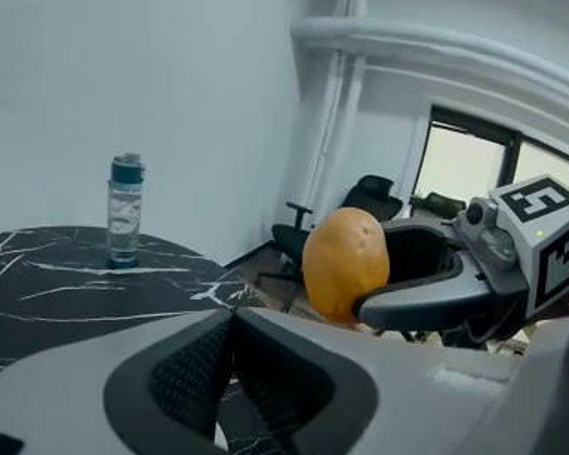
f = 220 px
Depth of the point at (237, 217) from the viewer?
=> It's about 160.0 cm away.
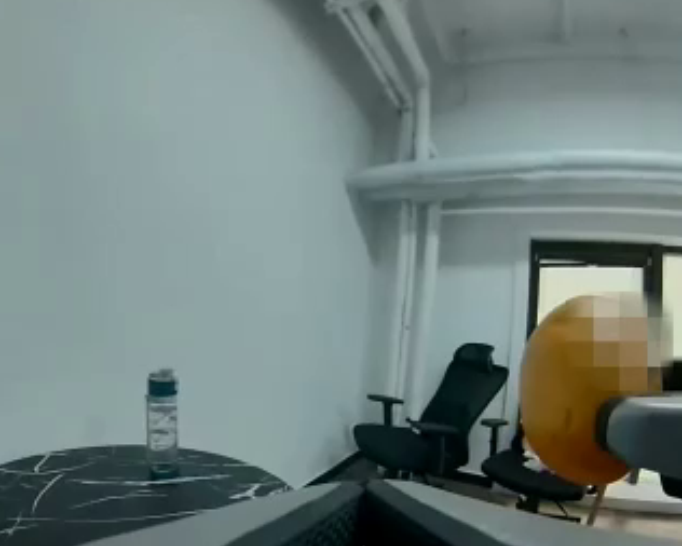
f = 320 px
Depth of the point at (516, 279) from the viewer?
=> It's about 202.6 cm away.
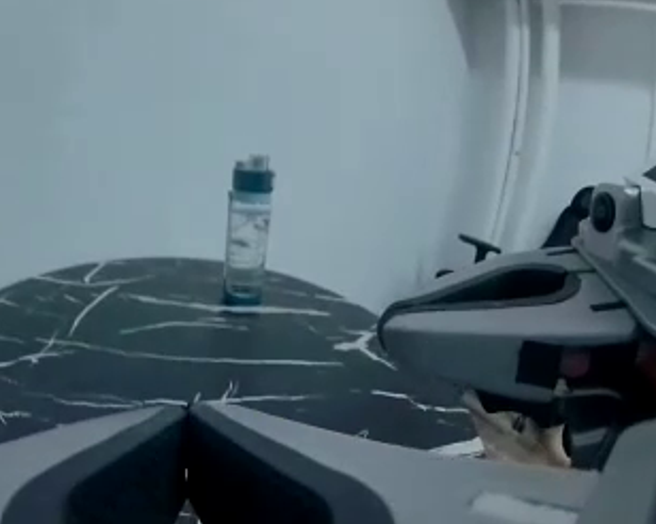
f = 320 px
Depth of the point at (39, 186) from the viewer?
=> It's about 49.4 cm away.
